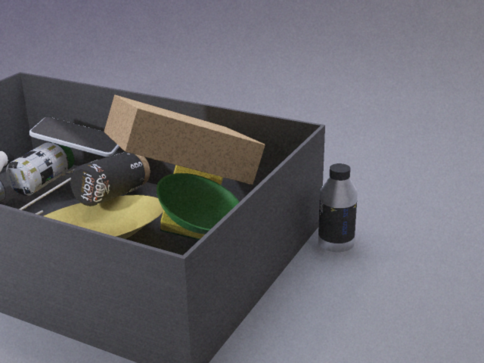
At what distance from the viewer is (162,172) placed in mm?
1226

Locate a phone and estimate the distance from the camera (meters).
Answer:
(74,136), 1.174 meters

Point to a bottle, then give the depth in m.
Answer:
(337, 210), 1.013 m

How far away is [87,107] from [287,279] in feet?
1.66

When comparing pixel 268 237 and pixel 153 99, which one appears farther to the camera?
pixel 153 99

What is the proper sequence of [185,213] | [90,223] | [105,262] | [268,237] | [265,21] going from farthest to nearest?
[265,21], [90,223], [185,213], [268,237], [105,262]

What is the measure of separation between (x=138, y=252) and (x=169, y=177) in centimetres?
26.2

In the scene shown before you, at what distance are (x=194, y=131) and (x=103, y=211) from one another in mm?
313

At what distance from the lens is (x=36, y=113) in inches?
51.62

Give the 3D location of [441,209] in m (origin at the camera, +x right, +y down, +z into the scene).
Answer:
(0.328, 0.045, 1.155)

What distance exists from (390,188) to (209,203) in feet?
1.19

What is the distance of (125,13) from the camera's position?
2.38 metres

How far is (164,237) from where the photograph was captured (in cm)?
108.4

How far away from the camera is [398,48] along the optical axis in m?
1.97

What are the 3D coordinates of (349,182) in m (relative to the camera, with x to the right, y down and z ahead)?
(0.154, 0.002, 1.011)

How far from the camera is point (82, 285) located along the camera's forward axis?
2.705 ft

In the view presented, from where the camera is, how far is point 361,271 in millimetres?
1000

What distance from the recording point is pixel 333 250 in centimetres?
104.5

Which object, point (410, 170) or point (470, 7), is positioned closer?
point (410, 170)
